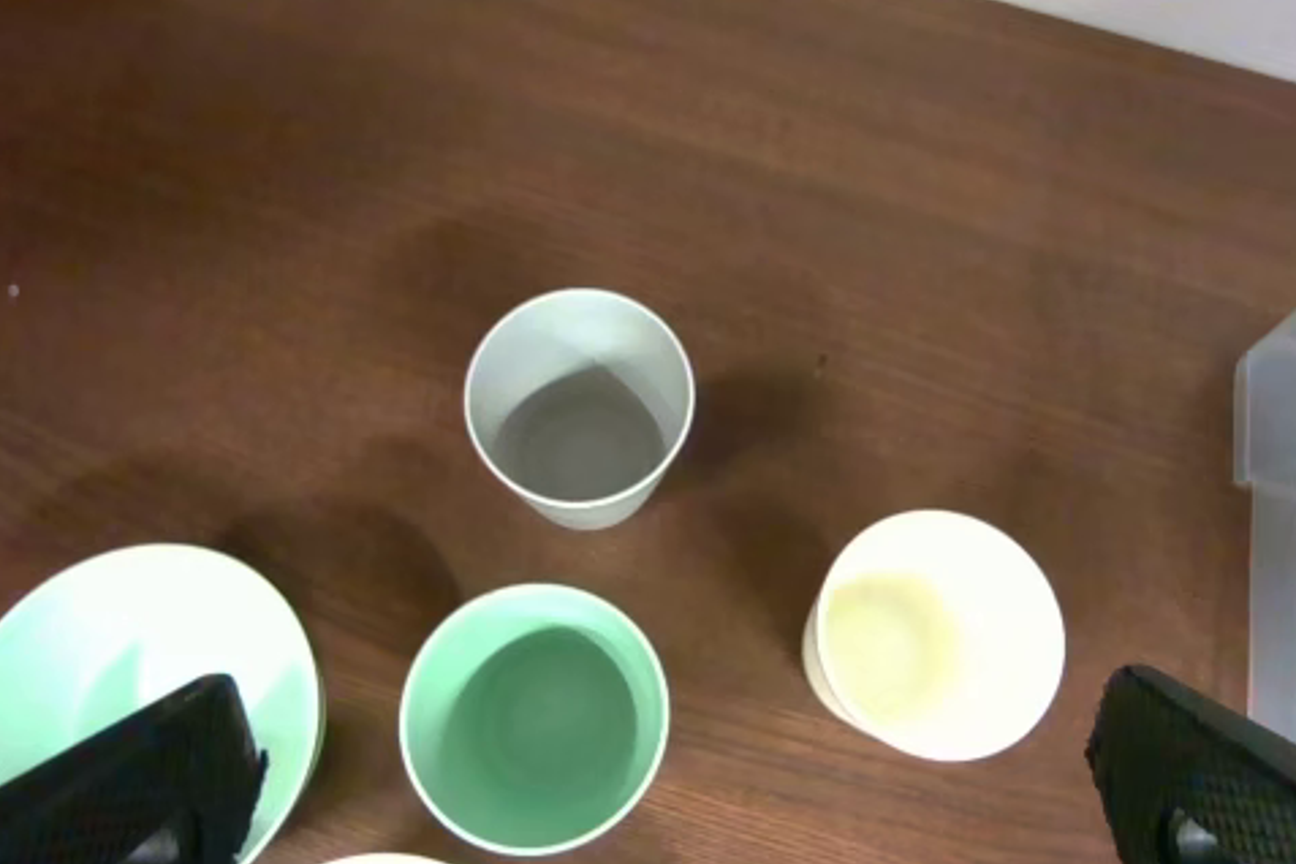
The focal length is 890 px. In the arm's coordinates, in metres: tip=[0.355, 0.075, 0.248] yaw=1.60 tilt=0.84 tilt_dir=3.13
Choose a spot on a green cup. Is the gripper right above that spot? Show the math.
Green cup: at (533, 713)
Going straight down, the gripper lands at: (649, 748)
Gap right in the image ≈ -0.044 m
Gap up in the image ≈ 0.013 m
Image right, in the arm's axes = (cos(yaw), sin(yaw)) = (cos(1.60), sin(1.60)) = (-0.029, 1.000)
Image up, in the arm's axes = (-sin(yaw), cos(yaw)) = (-1.000, -0.029)
Move = gap right × image right + gap up × image up = -0.044 × (-0.029, 1.000) + 0.013 × (-1.000, -0.029) = (-0.012, -0.044) m
Goal = tip + move = (0.355, 0.075) + (-0.012, -0.044) = (0.343, 0.031) m
Distance to move = √((-0.012)² + (-0.044)²) = 0.046 m
Lined up (within 0.02 m)? 0.046 ≥ 0.02, so no
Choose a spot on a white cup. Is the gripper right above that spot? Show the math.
White cup: at (582, 376)
Going straight down, the gripper lands at: (649, 748)
Gap right in the image ≈ -0.030 m
Gap up in the image ≈ 0.142 m
Image right, in the arm's axes = (cos(yaw), sin(yaw)) = (cos(1.60), sin(1.60)) = (-0.029, 1.000)
Image up, in the arm's axes = (-sin(yaw), cos(yaw)) = (-1.000, -0.029)
Move = gap right × image right + gap up × image up = -0.030 × (-0.029, 1.000) + 0.142 × (-1.000, -0.029) = (-0.141, -0.034) m
Goal = tip + move = (0.355, 0.075) + (-0.141, -0.034) = (0.214, 0.041) m
Distance to move = √((-0.141)² + (-0.034)²) = 0.145 m
Lined up (within 0.02 m)? 0.145 ≥ 0.02, so no
